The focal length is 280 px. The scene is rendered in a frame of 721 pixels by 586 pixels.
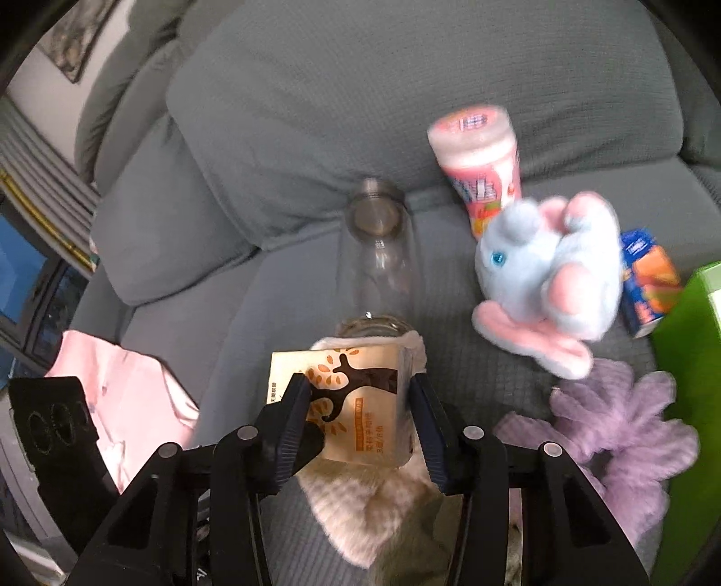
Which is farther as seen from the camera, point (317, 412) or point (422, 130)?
point (422, 130)

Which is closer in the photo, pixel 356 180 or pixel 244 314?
pixel 356 180

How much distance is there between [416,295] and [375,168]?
14.0 cm

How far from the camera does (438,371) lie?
18.6cm

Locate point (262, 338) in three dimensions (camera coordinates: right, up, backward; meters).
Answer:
(-0.114, -0.037, -0.315)

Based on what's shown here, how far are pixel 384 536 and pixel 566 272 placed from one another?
0.155m

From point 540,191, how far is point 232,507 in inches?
12.30

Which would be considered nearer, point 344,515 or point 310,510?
point 344,515

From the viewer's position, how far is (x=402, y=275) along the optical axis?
8.44 inches

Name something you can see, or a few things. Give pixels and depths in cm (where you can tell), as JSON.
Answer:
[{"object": "purple fuzzy cloth", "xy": [622, 424]}, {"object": "clear glass bottle", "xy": [383, 257]}, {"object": "green box", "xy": [694, 361]}, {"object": "pink canister", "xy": [478, 167], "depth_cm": 15.5}, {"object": "pink cloth", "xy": [131, 392], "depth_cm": 43.3}]

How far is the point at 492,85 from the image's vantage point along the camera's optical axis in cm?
15.6

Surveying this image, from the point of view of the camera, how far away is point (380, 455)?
10.4 cm

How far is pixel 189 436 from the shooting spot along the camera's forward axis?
0.301 metres

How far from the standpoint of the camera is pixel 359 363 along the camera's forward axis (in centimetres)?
11.5

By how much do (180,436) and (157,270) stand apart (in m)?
0.365

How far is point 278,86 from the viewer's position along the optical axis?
21.5cm

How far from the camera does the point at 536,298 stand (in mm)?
118

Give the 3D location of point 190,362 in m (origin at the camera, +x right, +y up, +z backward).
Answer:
(-0.266, -0.088, -0.377)
